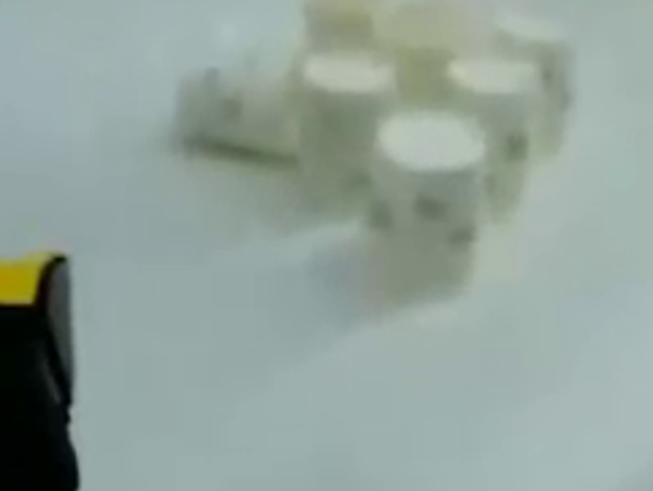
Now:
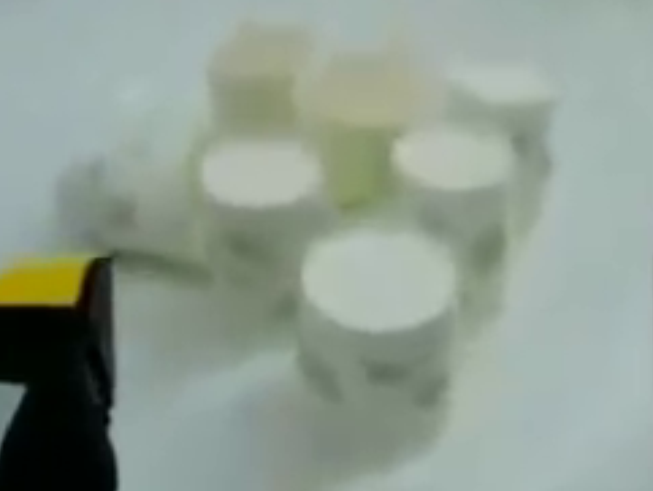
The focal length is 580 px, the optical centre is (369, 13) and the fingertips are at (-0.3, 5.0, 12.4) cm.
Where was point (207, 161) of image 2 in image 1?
[304, 69]
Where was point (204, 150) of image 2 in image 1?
[301, 62]
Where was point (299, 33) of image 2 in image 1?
out of view
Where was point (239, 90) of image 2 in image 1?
[328, 20]
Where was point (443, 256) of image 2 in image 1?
[478, 140]
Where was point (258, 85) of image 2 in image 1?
[345, 17]
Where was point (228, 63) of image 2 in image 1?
[320, 0]
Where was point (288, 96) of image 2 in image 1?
[368, 26]
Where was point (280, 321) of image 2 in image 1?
[352, 191]
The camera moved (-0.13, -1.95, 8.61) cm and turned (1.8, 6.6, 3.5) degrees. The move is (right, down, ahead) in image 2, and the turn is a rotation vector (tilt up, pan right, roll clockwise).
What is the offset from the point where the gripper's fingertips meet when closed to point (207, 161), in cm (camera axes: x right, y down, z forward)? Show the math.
Match in image 1: (304, 69)
Lens distortion: too large to triangulate
Depth ≈ 23.2 cm
Right of the camera ≈ -6.8 cm
Down from the camera ≈ 6.2 cm
Offset = (right, down, depth) - fingertips = (-6.8, 6.2, 23.2) - (-0.3, 5.0, 12.4) = (-6.5, 1.2, 10.8) cm
Would the fingertips close on that exact spot? no
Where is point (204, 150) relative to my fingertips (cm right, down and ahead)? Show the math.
Match in image 1: (301, 62)
Lens distortion: too large to triangulate
Depth ≈ 25.7 cm
Right of the camera ≈ -7.7 cm
Down from the camera ≈ 6.4 cm
Offset = (right, down, depth) - fingertips = (-7.7, 6.4, 25.7) - (-0.3, 5.0, 12.4) = (-7.4, 1.4, 13.3) cm
Would the fingertips close on that exact spot? no
